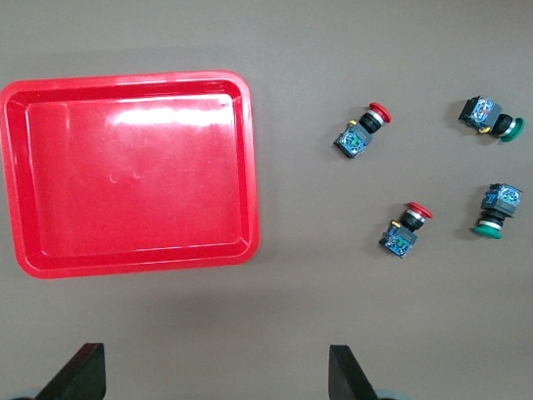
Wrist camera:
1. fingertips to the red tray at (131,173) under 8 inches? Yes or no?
No.
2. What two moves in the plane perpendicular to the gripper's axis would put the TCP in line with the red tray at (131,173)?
Left 5.7 inches and up 3.2 inches.
